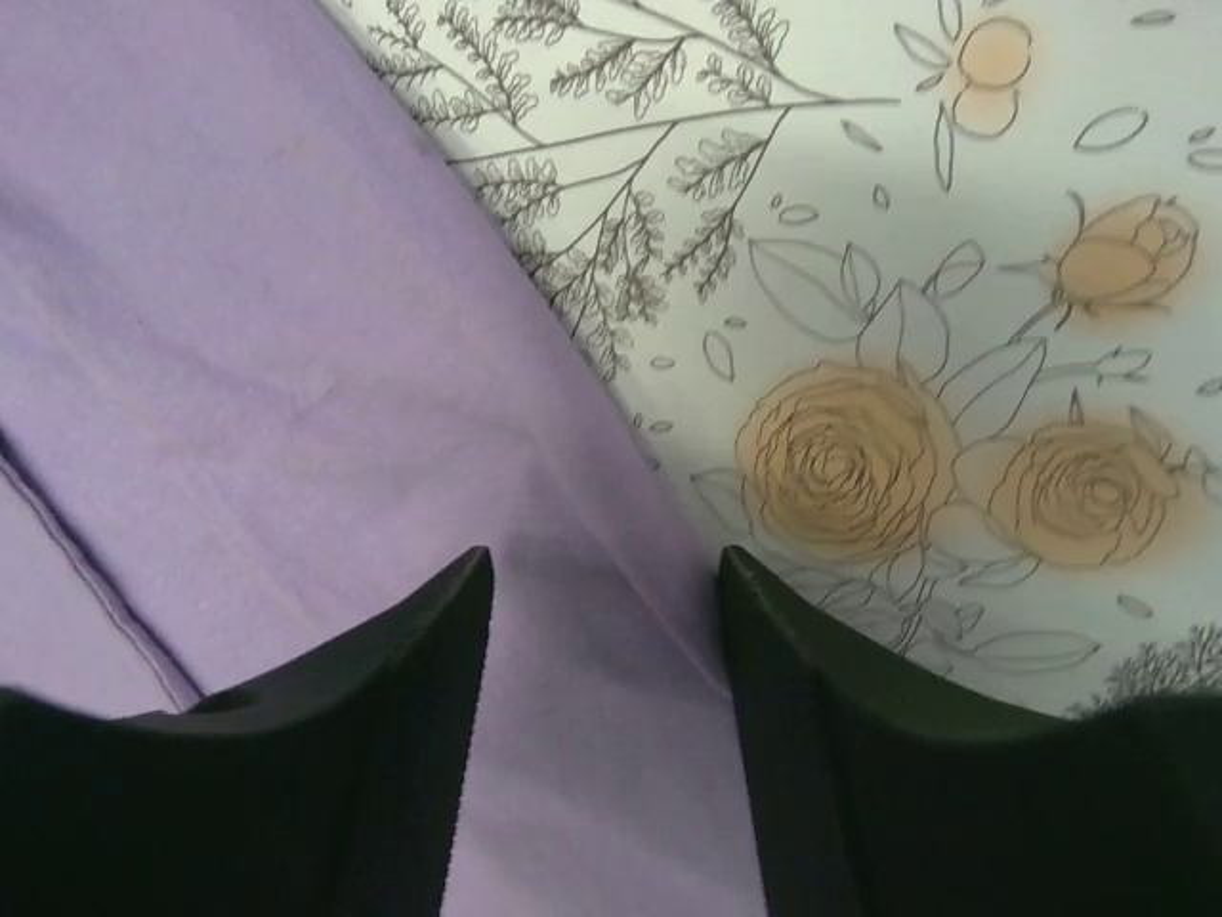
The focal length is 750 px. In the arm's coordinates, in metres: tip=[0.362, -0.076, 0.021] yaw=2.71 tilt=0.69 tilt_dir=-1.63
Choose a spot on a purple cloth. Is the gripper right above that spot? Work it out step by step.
Purple cloth: at (291, 383)
Spot straight below the gripper: (612, 555)
Offset right in the image ~ -0.078 m
Offset up in the image ~ 0.032 m
Image right, in the arm's axes = (cos(yaw), sin(yaw)) = (cos(2.71), sin(2.71)) = (-0.908, 0.418)
Image up, in the arm's axes = (-sin(yaw), cos(yaw)) = (-0.418, -0.908)
Move = offset right * image right + offset up * image up = -0.078 * (-0.908, 0.418) + 0.032 * (-0.418, -0.908) = (0.057, -0.062) m
Target = tip + move = (0.362, -0.076) + (0.057, -0.062) = (0.419, -0.138) m
Distance to move = sqrt(0.057**2 + (-0.062)**2) = 0.084 m
Lined up (within 0.02 m)? 0.084 >= 0.02, so no
